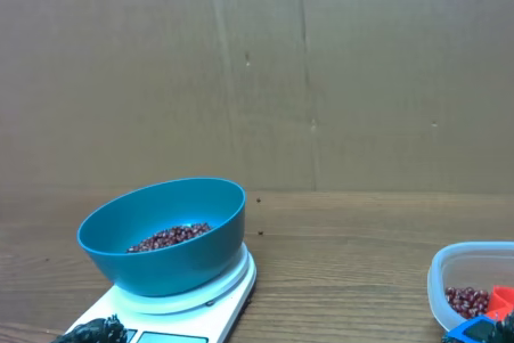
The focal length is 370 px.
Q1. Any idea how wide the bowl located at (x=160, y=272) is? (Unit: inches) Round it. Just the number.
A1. 5

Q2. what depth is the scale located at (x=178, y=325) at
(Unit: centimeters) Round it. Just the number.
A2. 34

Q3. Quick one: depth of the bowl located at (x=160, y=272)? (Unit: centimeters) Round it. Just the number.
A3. 32

